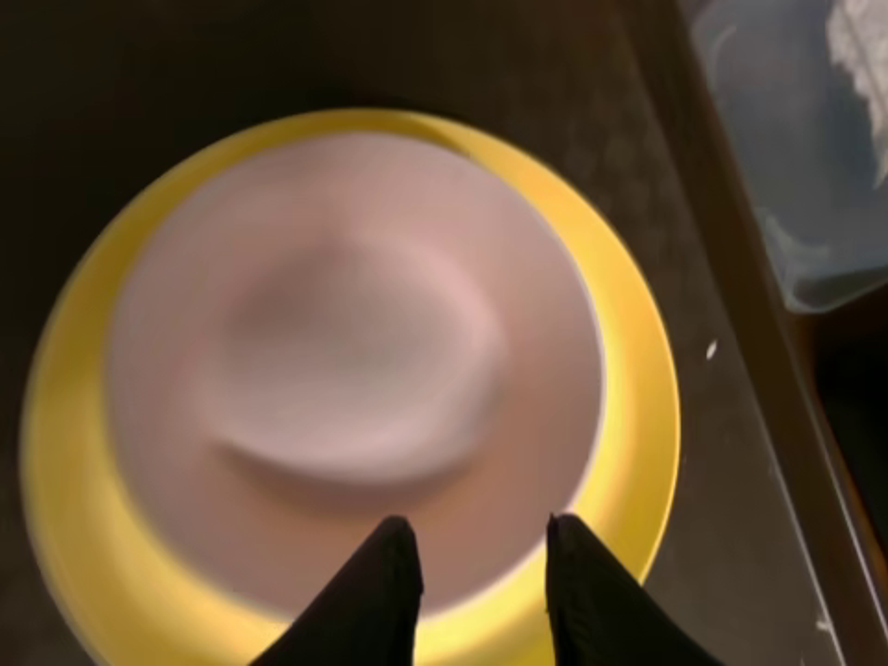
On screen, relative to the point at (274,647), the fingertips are higher.
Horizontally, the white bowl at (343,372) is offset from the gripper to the left.
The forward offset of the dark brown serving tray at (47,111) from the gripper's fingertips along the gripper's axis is 0.118 metres.
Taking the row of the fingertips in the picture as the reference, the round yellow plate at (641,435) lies above it.
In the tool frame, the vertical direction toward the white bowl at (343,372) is down.
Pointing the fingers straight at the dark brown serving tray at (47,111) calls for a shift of 0.127 metres left and 0.054 metres up.
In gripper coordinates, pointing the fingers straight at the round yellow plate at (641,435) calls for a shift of 0.057 metres right and 0.047 metres down.
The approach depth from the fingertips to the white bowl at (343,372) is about 0.096 metres.
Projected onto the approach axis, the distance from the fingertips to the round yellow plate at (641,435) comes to 0.095 metres.
